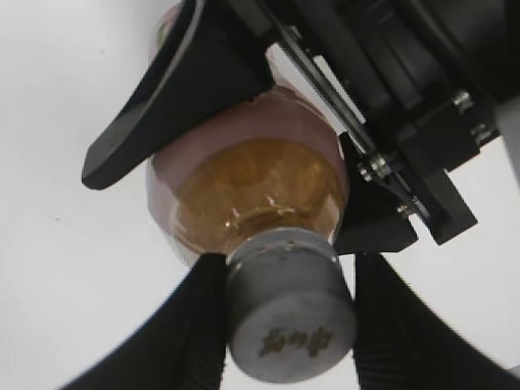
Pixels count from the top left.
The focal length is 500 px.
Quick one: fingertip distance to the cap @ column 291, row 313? Estimated at 0.7 inches.
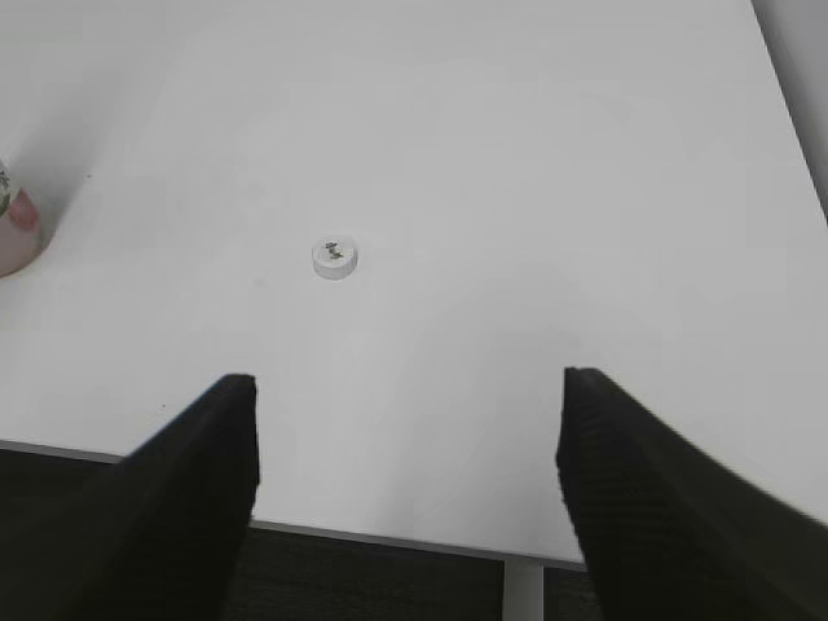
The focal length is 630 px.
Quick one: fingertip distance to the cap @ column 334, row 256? Estimated at 12.5 inches.
